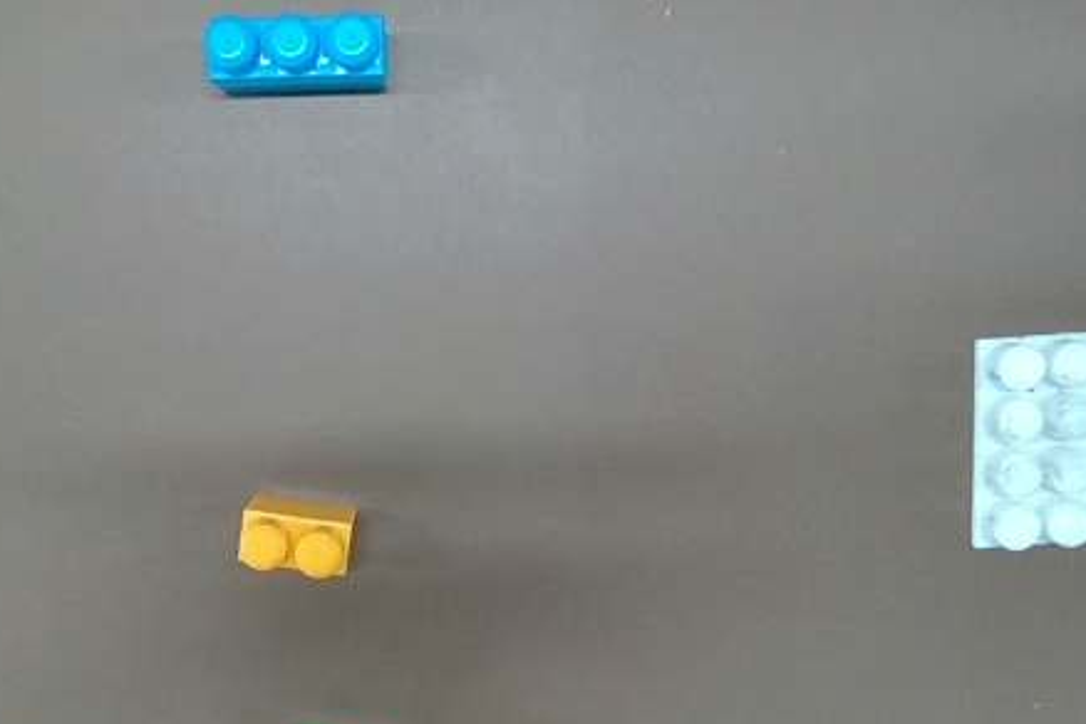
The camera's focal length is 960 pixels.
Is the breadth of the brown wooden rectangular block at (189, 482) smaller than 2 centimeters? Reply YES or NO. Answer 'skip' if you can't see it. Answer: skip
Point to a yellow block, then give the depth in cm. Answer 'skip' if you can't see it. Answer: (298, 536), 54.7 centimeters
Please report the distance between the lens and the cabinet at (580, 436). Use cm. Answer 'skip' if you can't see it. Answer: skip
